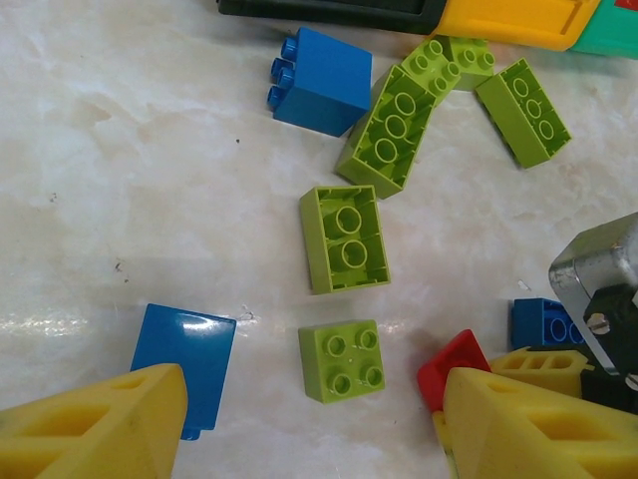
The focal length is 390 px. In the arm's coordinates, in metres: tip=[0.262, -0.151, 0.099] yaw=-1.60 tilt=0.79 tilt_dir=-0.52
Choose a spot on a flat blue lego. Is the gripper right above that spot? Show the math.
Flat blue lego: pixel (190, 360)
Going straight down, the gripper lands at: (229, 361)
Error right in the image ~ -0.021 m
Error up in the image ~ 0.002 m
Image right, in the arm's axes = (cos(yaw), sin(yaw)) = (cos(-1.60), sin(-1.60)) = (-0.029, -1.000)
Image up, in the arm's axes = (-sin(yaw), cos(yaw)) = (1.000, -0.029)
Move = error right * image right + error up * image up = -0.021 * (-0.029, -1.000) + 0.002 * (1.000, -0.029) = (0.003, 0.021) m
Goal = tip + move = (0.262, -0.151) + (0.003, 0.021) = (0.265, -0.130) m
Length of the move = sqrt(0.003**2 + 0.021**2) = 0.021 m
Lined up (within 0.02 m)? 0.021 >= 0.02, so no
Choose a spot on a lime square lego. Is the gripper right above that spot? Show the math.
Lime square lego: pixel (341, 360)
Going straight down, the gripper lands at: (229, 361)
Error right in the image ~ 0.044 m
Error up in the image ~ 0.000 m
Image right, in the arm's axes = (cos(yaw), sin(yaw)) = (cos(-1.60), sin(-1.60)) = (-0.029, -1.000)
Image up, in the arm's axes = (-sin(yaw), cos(yaw)) = (1.000, -0.029)
Move = error right * image right + error up * image up = 0.044 * (-0.029, -1.000) + 0.000 * (1.000, -0.029) = (-0.001, -0.044) m
Goal = tip + move = (0.262, -0.151) + (-0.001, -0.044) = (0.261, -0.195) m
Length of the move = sqrt((-0.001)**2 + (-0.044)**2) = 0.044 m
Lined up (within 0.02 m)? 0.044 >= 0.02, so no
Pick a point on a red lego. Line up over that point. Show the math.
Red lego: pixel (436, 375)
Going straight down, the gripper lands at: (229, 361)
Error right in the image ~ 0.095 m
Error up in the image ~ -0.007 m
Image right, in the arm's axes = (cos(yaw), sin(yaw)) = (cos(-1.60), sin(-1.60)) = (-0.029, -1.000)
Image up, in the arm's axes = (-sin(yaw), cos(yaw)) = (1.000, -0.029)
Move = error right * image right + error up * image up = 0.095 * (-0.029, -1.000) + (-0.007) * (1.000, -0.029) = (-0.010, -0.095) m
Goal = tip + move = (0.262, -0.151) + (-0.010, -0.095) = (0.252, -0.246) m
Length of the move = sqrt((-0.010)**2 + (-0.095)**2) = 0.096 m
Lined up already (within 0.02 m)? 0.096 >= 0.02, so no
